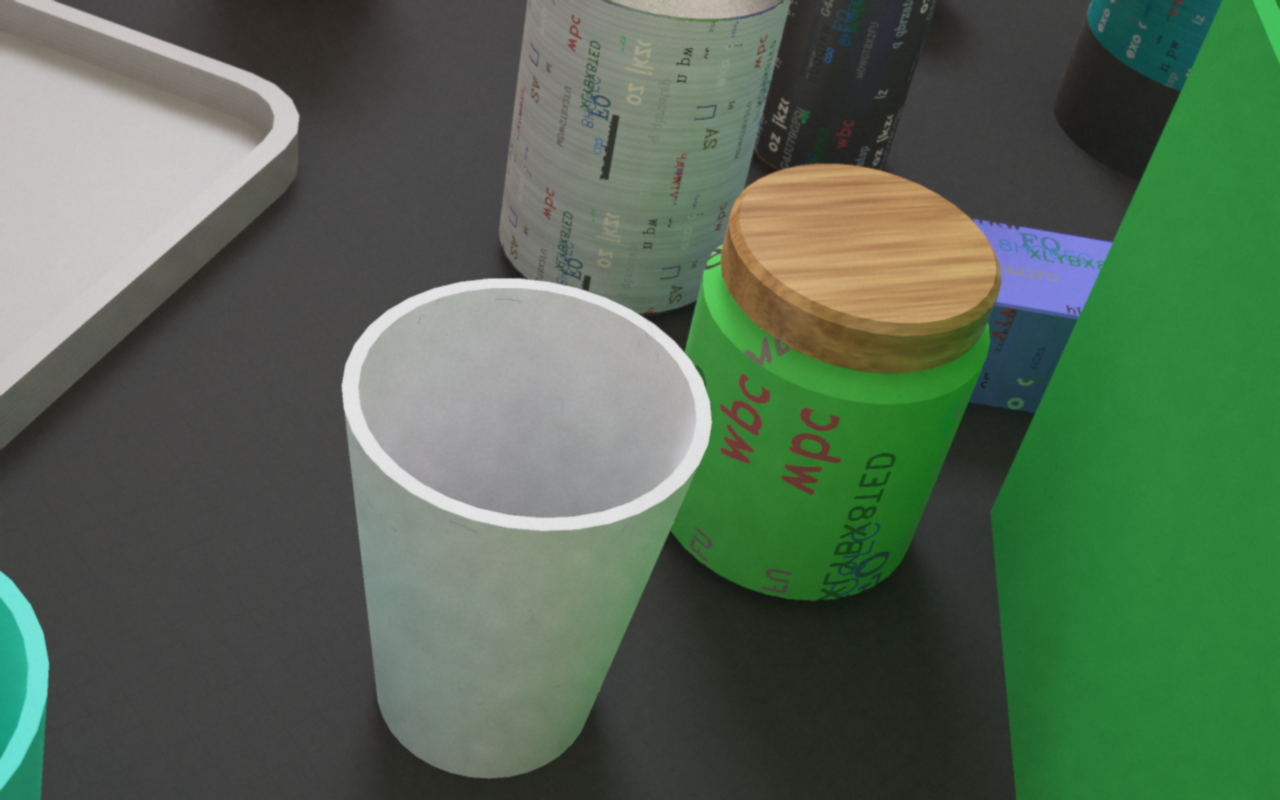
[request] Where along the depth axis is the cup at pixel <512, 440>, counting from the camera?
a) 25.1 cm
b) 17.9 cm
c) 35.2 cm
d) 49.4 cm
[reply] c
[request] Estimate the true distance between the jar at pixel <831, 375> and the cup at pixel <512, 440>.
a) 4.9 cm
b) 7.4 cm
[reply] b
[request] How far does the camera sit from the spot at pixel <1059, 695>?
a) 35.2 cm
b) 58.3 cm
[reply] a
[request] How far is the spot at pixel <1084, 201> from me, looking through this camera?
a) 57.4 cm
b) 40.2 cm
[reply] a
